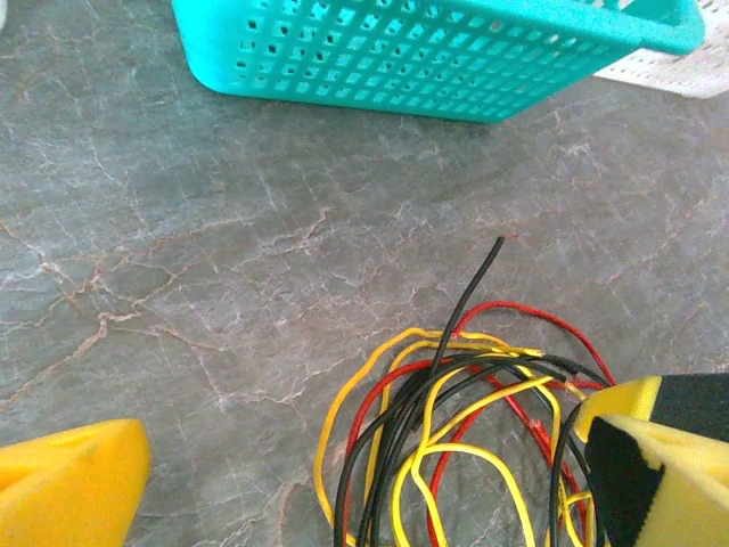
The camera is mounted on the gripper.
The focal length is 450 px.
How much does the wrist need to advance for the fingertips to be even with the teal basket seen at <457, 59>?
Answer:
0.164 meters.
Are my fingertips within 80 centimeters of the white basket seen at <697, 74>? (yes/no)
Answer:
Yes.
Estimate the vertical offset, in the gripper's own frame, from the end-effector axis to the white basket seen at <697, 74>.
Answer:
Up 0.061 meters.
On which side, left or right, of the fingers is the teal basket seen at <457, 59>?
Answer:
Right.
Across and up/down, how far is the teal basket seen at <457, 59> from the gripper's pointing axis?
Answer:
Right 0.042 meters; up 0.072 meters.
